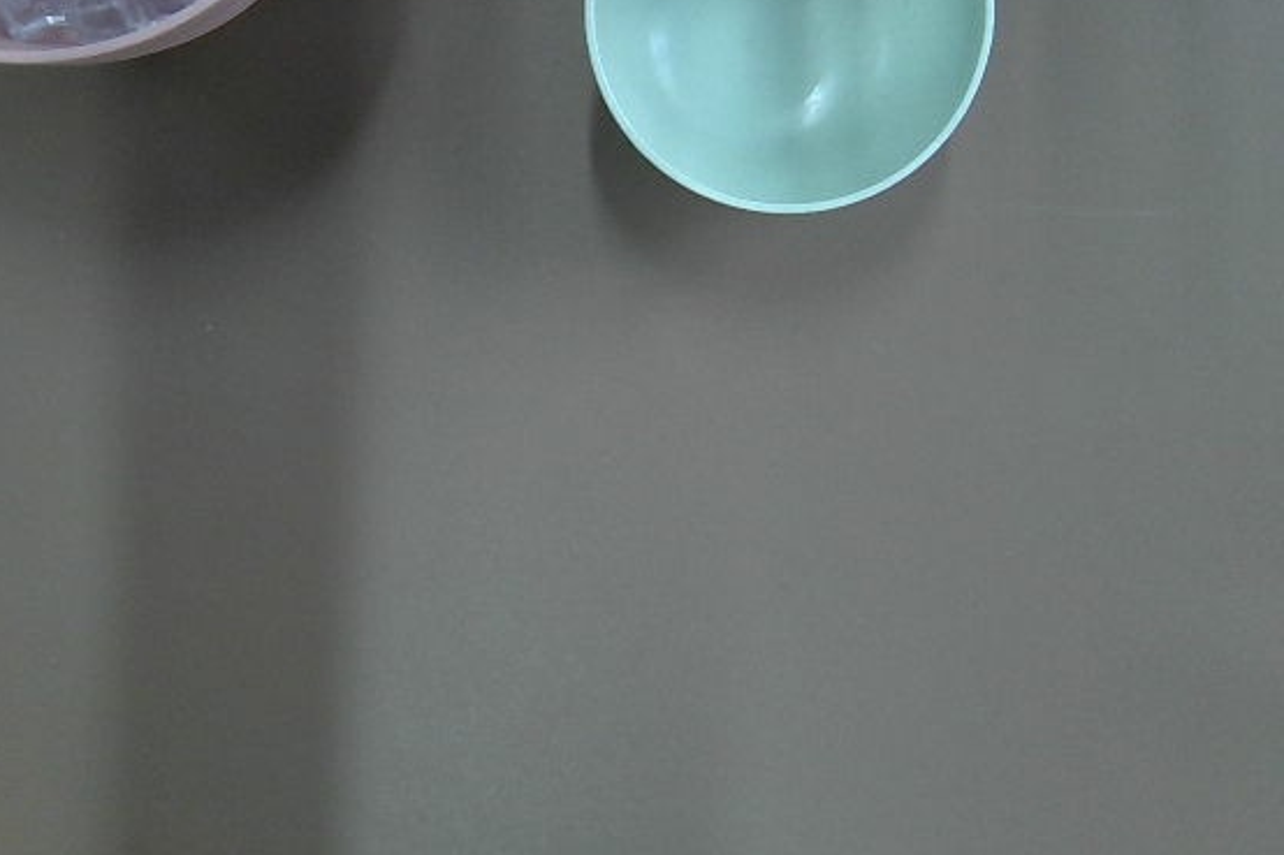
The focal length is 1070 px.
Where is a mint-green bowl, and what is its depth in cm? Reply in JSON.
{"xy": [791, 5], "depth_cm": 40.3}
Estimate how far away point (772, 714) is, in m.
0.416
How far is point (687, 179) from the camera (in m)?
0.356
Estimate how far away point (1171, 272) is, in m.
0.413
